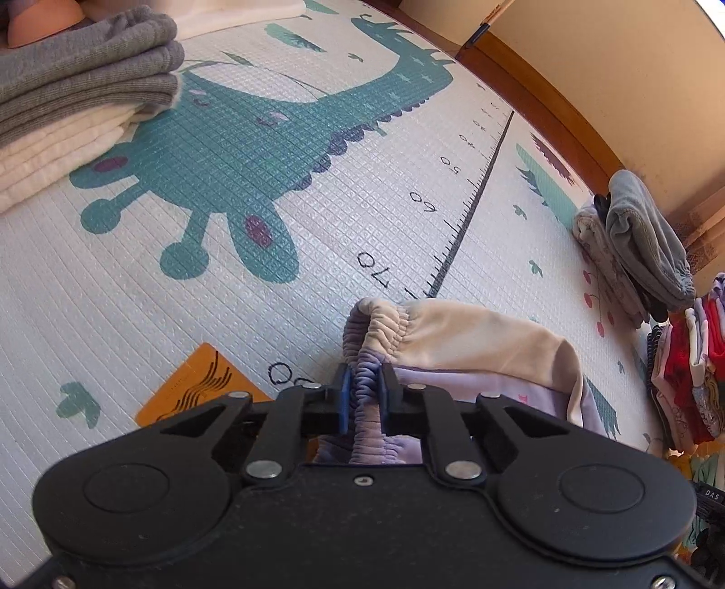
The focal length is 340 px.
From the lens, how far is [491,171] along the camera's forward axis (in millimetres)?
406

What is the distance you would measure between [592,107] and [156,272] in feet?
4.964

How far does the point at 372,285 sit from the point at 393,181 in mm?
116

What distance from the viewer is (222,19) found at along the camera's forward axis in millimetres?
294

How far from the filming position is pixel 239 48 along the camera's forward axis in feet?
0.957

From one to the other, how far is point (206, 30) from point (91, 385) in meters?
0.400

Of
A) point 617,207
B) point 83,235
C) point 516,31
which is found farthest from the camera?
point 516,31

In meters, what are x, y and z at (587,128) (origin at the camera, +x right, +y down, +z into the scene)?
(0.918, -0.678, 1.052)

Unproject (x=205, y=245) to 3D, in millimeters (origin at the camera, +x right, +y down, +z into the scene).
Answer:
(-92, -28, 181)

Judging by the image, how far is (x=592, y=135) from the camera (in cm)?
106.0

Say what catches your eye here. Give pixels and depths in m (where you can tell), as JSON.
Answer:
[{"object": "mat", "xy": [317, 217], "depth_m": 0.229}, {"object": "shorts", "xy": [476, 345]}]

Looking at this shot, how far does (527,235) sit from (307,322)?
30.6 cm

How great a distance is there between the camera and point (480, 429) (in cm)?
8.4

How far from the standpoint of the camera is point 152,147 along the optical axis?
0.620ft

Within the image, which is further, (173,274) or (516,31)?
(516,31)

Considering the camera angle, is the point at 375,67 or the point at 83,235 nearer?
the point at 83,235

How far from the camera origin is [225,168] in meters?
0.212

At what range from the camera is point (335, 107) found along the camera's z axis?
0.308m
